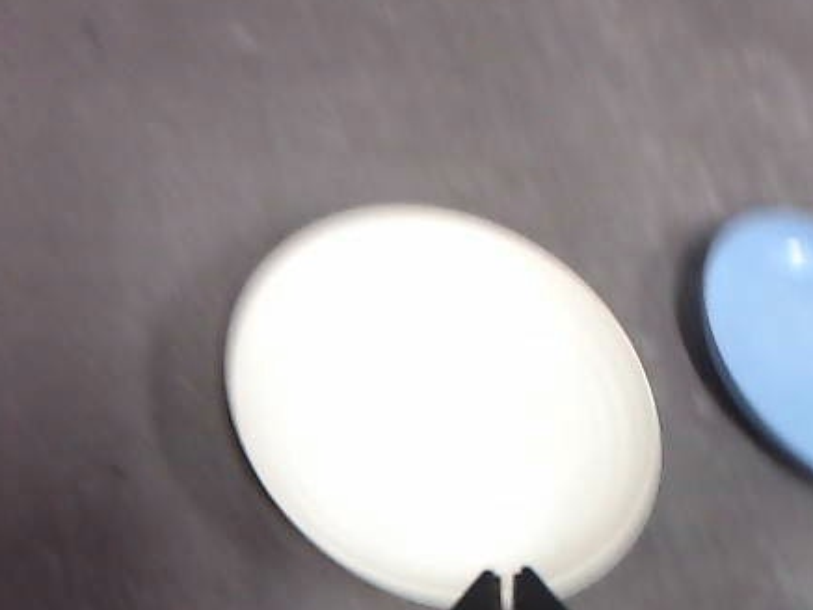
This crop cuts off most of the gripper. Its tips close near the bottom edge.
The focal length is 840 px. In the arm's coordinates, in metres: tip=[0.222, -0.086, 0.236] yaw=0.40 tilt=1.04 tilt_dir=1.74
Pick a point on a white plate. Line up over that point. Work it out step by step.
White plate: pixel (441, 400)
Spot straight below the gripper: below the picture
Error right in the picture ≈ 0.044 m
Error up in the picture ≈ 0.184 m
Picture right, in the arm's axes = (cos(yaw), sin(yaw)) = (cos(0.40), sin(0.40)) = (0.921, 0.389)
Picture up, in the arm's axes = (-sin(yaw), cos(yaw)) = (-0.389, 0.921)
Move = error right * picture right + error up * picture up = 0.044 * (0.921, 0.389) + 0.184 * (-0.389, 0.921) = (-0.031, 0.187) m
New position = tip + move = (0.222, -0.086) + (-0.031, 0.187) = (0.191, 0.101) m
Length of the move = sqrt((-0.031)^2 + 0.187^2) = 0.190 m
Lined up already (within 0.02 m)? 0.190 >= 0.02, so no
